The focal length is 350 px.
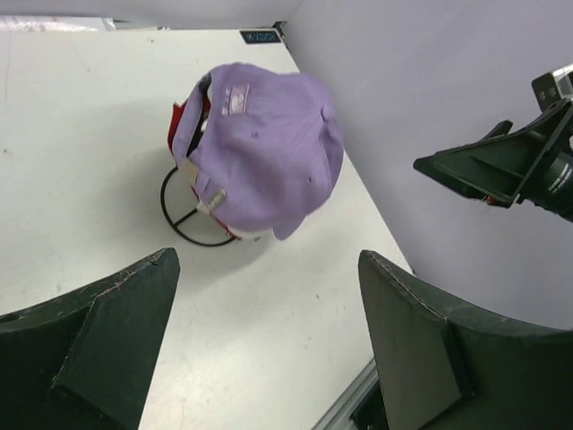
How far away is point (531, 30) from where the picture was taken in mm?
544

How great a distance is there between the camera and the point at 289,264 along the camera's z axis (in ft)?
1.992

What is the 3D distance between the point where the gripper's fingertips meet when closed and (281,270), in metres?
0.450

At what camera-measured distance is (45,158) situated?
0.447m

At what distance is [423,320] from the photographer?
3.18 inches

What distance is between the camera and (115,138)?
0.508m

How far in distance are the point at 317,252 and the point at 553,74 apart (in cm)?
41.9

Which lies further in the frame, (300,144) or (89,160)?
(89,160)

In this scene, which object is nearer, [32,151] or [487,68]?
[32,151]

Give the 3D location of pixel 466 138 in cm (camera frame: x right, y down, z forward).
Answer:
(35.2, -15.1, 66.0)

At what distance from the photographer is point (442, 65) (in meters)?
0.645

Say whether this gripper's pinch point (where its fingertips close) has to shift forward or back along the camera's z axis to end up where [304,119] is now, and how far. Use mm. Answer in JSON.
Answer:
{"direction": "forward", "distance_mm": 180}

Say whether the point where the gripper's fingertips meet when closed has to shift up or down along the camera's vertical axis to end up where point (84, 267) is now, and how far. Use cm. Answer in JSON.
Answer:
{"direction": "down", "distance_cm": 4.4}

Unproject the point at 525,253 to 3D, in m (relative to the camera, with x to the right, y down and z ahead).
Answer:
(0.466, 0.066, 0.659)

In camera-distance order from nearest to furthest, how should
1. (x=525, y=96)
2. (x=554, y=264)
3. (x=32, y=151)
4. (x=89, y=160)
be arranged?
1. (x=32, y=151)
2. (x=89, y=160)
3. (x=525, y=96)
4. (x=554, y=264)

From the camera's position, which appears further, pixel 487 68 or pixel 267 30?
pixel 267 30

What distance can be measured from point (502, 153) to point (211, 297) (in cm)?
39.9

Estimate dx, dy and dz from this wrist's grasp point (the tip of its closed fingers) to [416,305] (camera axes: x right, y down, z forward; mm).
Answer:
(39, 5, -64)

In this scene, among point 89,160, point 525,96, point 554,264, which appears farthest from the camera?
point 554,264

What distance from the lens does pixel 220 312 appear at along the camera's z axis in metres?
0.510

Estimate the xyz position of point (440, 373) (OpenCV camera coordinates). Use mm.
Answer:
(33, 32, 72)

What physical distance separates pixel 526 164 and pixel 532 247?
416mm

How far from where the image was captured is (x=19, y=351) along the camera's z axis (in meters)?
0.061

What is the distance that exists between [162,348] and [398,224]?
0.592m

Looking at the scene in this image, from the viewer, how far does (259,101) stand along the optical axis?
0.335m

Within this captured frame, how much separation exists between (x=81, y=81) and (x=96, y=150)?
11.2 cm

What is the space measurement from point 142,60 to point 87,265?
353 mm
